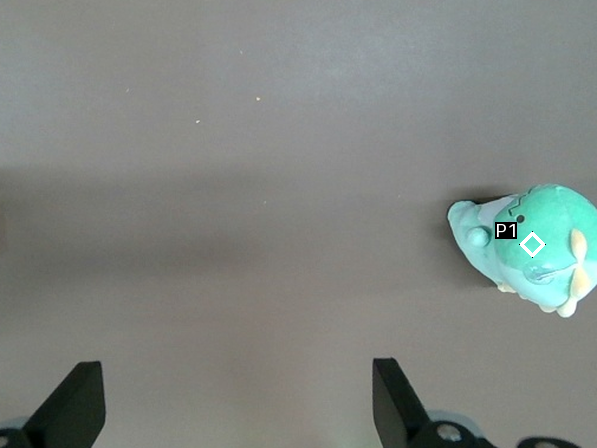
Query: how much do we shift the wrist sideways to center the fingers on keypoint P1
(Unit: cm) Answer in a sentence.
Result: Centering the tool tip on keypoint P1 calls for a sideways translation of 26.9 cm to the right.
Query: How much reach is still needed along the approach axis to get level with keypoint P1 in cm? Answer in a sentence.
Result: Only counting the approach direction, keypoint P1 is forward of the fingertip plane by 27.5 cm.
